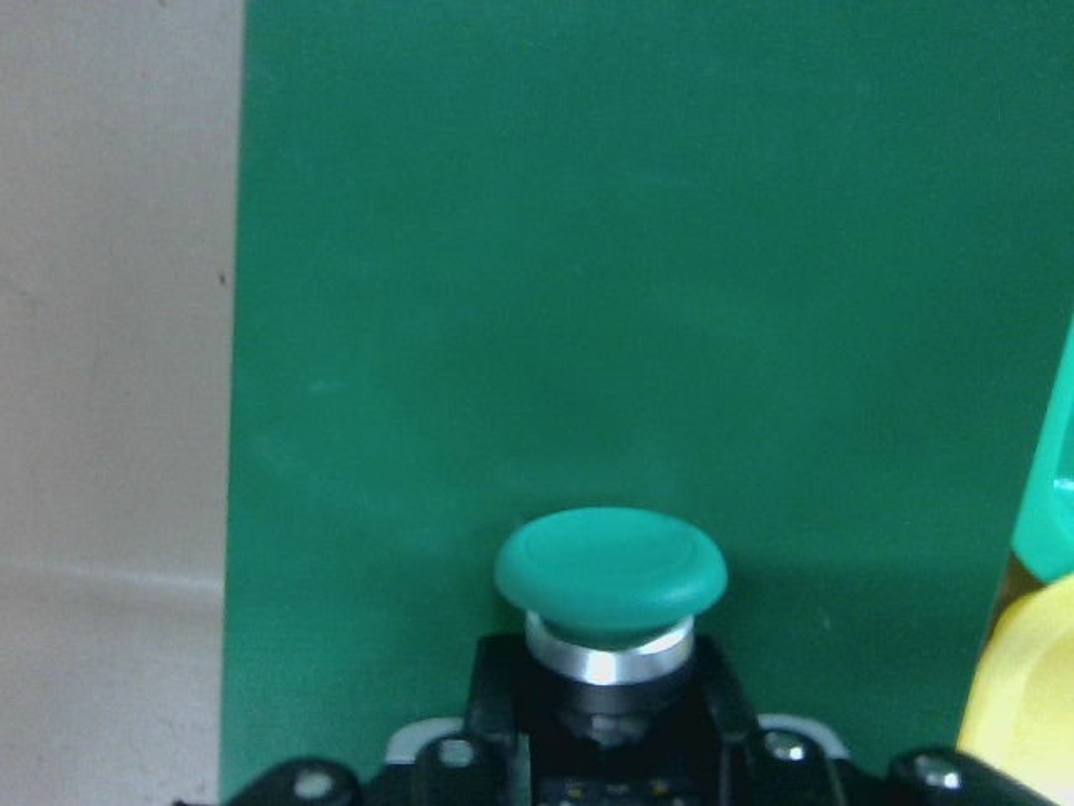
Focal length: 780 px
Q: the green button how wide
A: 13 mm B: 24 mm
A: B: 24 mm
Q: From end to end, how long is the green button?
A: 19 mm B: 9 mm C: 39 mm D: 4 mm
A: C: 39 mm
